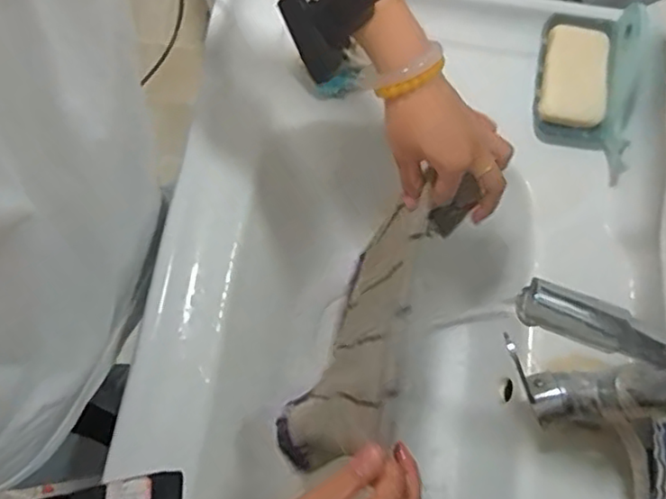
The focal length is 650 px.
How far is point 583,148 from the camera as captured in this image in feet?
2.17

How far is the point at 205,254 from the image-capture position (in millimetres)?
609

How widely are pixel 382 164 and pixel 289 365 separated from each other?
0.23 m

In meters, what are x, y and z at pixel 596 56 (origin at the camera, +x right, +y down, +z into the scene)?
(0.264, -0.194, 0.665)

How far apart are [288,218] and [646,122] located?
14.49 inches

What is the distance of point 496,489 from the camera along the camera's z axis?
0.61 meters

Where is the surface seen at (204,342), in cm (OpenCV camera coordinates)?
(-11.9, 8.6, 58.9)

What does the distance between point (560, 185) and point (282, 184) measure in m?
0.28

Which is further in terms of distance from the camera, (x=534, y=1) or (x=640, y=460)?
(x=534, y=1)

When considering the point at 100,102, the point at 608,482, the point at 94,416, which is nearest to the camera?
the point at 100,102

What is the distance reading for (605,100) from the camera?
65.8cm

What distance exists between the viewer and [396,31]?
467mm

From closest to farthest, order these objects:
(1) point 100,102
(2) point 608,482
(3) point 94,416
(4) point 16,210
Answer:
1. (4) point 16,210
2. (1) point 100,102
3. (2) point 608,482
4. (3) point 94,416

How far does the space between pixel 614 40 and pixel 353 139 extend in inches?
10.84

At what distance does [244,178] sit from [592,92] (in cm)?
35.7

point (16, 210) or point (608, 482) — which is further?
point (608, 482)

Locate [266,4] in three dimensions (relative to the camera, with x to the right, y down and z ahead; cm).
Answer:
(-6.8, -24.9, 65.4)

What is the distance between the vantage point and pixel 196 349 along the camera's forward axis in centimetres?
58.6

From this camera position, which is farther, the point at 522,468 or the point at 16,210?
the point at 522,468

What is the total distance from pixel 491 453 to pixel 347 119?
361 millimetres

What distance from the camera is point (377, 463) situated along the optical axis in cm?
44.9

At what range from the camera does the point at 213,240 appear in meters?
0.62

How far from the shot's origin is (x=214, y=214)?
0.62 m
